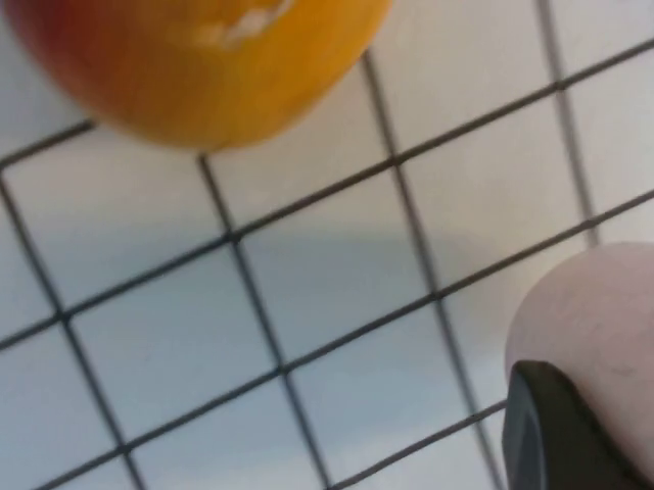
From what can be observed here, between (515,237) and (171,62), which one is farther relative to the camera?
(515,237)

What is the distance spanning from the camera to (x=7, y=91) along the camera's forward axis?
7.00 inches

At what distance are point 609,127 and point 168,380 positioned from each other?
0.543ft

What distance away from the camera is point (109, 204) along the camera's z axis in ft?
0.615

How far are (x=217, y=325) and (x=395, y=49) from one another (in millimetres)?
103

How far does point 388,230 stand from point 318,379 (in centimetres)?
5.4

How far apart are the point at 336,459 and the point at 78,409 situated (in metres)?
0.085

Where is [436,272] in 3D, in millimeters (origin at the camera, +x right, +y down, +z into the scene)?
(36, 7, 206)

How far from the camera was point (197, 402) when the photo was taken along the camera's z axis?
0.658 feet

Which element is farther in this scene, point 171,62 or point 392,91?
point 392,91

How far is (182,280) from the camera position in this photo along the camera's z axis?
194 millimetres

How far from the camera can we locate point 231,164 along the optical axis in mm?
191

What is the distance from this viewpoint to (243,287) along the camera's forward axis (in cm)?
19.7

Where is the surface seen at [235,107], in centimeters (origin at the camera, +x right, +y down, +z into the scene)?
(-1.9, -2.9, 12.5)

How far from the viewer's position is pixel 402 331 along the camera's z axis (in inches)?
8.15

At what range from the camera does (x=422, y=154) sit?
0.199 meters

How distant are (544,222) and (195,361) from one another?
12.4 cm

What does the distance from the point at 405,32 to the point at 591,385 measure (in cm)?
12.5

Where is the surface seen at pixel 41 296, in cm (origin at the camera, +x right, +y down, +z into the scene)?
(-8.7, 1.4, 18.9)

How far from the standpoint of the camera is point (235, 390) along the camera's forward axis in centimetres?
20.2
